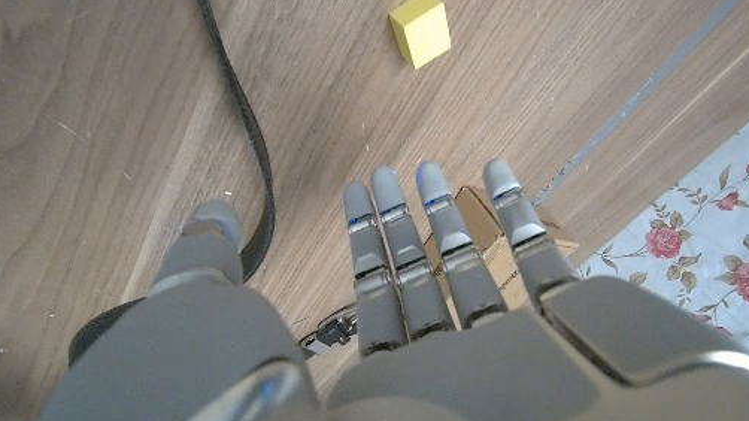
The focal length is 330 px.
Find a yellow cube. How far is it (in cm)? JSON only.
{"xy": [420, 23], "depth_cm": 19.7}
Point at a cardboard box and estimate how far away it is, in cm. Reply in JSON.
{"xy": [473, 200], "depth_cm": 33.4}
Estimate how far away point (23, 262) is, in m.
0.226
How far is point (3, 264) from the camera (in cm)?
22.2
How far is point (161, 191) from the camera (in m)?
0.230
